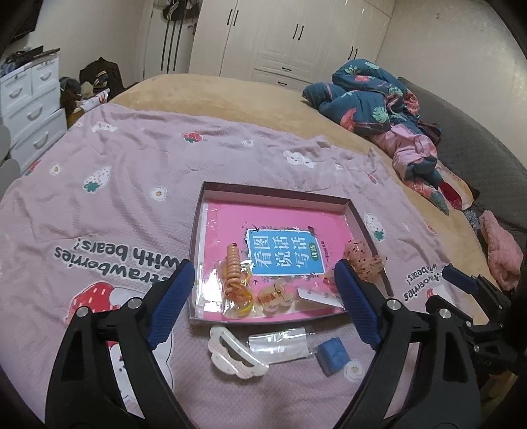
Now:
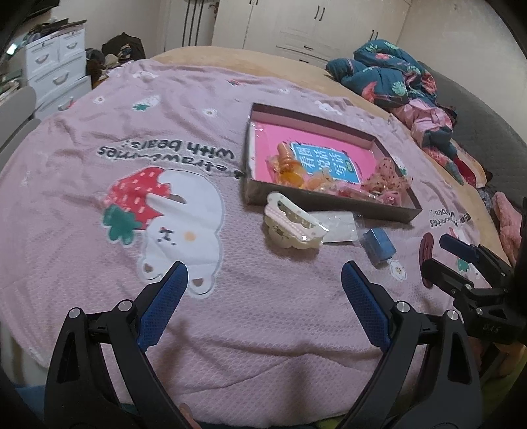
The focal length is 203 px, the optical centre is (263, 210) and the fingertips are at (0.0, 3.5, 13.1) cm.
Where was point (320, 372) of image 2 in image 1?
out of view
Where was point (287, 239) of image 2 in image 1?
[229, 373]
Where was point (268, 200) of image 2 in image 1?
[210, 334]
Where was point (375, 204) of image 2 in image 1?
[332, 315]
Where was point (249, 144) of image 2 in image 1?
[197, 244]
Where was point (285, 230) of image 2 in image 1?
[226, 369]
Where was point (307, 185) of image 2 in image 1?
[256, 300]
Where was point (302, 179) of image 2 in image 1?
[250, 296]
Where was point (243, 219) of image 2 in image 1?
[190, 346]
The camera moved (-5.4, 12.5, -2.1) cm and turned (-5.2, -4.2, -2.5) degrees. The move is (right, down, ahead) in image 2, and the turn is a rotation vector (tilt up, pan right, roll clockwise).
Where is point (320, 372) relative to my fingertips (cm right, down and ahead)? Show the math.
Match in image 1: out of view, so can't triangulate
Depth by eye ≈ 13.3 cm
Right of the camera ≈ 5.1 cm
Down from the camera ≈ 14.4 cm
Offset = (right, down, depth) - fingertips = (5.1, 14.4, 13.3) - (0.0, 3.5, 13.1) = (5.1, 10.9, 0.2) cm
Would closing now pinch that exact spot? no
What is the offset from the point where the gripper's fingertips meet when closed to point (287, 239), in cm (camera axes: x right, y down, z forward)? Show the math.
Match in image 1: (229, 373)
Lens distortion: too large to triangulate
Depth by eye ≈ 20.2 cm
Right of the camera = (x - centre x) * depth / focal length = (287 - 263) * 20.2 / 203 = 2.4 cm
Down from the camera = (y - centre y) * depth / focal length = (239 - 210) * 20.2 / 203 = 2.9 cm
Offset = (right, down, depth) - fingertips = (2.4, 2.9, 20.2) - (0.0, 3.5, 13.1) = (2.4, -0.6, 7.1) cm
Would closing now pinch that exact spot? no
